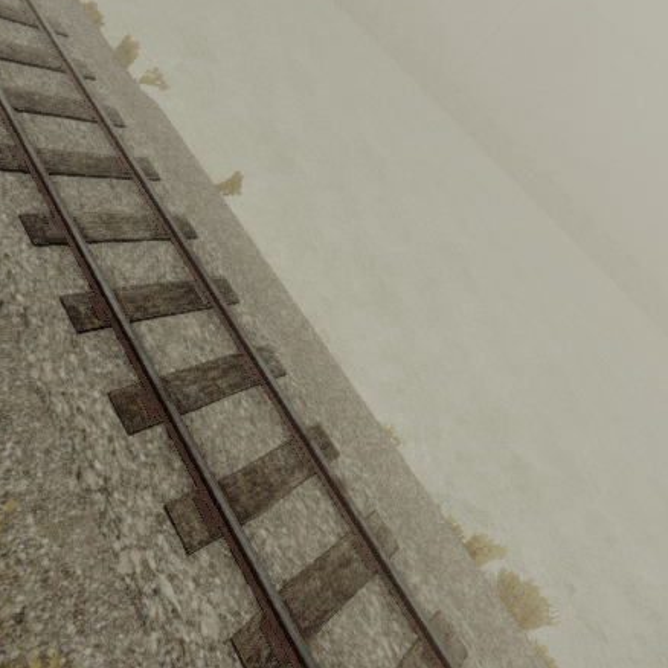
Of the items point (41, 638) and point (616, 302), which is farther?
point (616, 302)

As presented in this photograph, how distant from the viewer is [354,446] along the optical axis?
767 cm

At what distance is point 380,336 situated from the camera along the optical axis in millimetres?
11910

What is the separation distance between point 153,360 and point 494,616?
593 centimetres

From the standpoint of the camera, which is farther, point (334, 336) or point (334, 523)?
point (334, 336)

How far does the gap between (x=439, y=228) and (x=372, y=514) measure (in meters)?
14.1

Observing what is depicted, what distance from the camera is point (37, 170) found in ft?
22.4

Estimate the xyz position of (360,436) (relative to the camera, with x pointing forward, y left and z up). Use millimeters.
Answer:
(7890, -438, -1563)

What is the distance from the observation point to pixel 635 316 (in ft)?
90.6

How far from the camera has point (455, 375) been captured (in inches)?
499

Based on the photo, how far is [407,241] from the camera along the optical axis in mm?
16329

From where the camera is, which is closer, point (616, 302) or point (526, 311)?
point (526, 311)

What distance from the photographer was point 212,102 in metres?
14.4

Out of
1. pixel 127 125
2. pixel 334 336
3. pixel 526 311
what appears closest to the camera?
pixel 127 125

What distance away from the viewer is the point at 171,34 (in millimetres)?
15691

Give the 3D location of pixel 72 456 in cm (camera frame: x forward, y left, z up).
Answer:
(532, 267, -122)

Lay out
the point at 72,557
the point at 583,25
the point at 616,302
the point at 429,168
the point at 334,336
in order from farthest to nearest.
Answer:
1. the point at 583,25
2. the point at 616,302
3. the point at 429,168
4. the point at 334,336
5. the point at 72,557

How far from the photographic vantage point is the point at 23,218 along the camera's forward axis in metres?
6.41

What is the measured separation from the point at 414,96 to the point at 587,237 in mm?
14773

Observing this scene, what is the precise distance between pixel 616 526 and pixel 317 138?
49.6 feet

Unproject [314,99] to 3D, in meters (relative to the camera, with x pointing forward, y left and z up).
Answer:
(19.88, 0.80, 10.06)

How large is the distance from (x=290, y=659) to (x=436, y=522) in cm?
327
